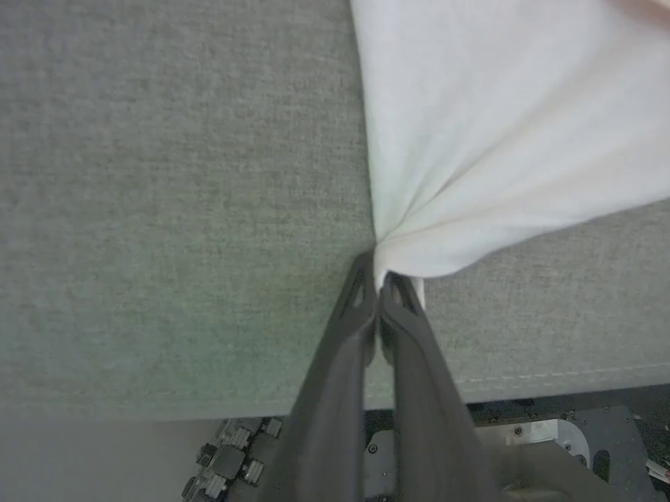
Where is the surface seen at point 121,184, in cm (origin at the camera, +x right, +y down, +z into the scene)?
(-5.5, -1.7, 9.0)

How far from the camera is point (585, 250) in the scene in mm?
101

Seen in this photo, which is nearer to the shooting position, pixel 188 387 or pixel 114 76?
pixel 114 76

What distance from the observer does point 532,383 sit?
11.3cm

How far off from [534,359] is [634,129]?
81 mm

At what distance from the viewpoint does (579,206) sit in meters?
0.10

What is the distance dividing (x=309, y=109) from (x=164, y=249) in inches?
2.14

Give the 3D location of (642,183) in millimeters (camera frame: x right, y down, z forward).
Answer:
(96, -21, 94)

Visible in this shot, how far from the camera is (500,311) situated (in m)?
0.11

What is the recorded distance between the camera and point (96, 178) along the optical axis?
0.09m

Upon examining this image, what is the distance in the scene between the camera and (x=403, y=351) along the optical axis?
0.242ft

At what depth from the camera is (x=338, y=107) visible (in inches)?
3.52

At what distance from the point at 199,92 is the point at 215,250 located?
0.04 meters

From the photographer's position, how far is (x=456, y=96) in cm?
9.2

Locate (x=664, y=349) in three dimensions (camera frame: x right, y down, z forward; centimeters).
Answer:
(12.2, 3.7, 11.2)

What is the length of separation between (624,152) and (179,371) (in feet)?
0.50

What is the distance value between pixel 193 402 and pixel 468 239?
0.10 meters

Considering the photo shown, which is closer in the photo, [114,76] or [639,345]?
[114,76]

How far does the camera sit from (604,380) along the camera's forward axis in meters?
0.11

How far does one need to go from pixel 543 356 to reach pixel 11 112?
0.17 meters
